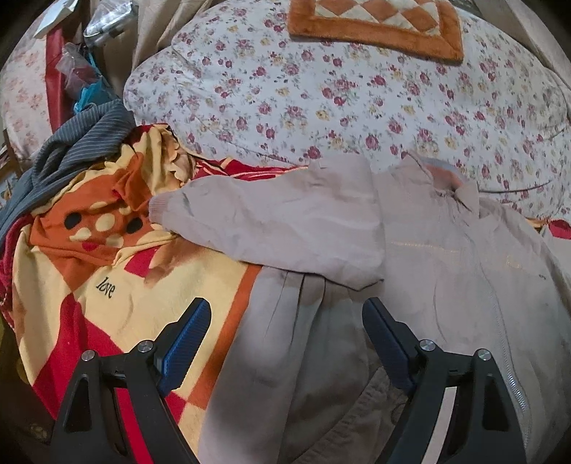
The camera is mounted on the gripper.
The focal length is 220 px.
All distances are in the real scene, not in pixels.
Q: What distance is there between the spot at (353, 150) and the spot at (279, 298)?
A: approx. 32.0 centimetres
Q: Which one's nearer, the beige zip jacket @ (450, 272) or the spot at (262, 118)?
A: the beige zip jacket @ (450, 272)
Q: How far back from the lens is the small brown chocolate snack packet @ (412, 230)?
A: no small brown chocolate snack packet in view
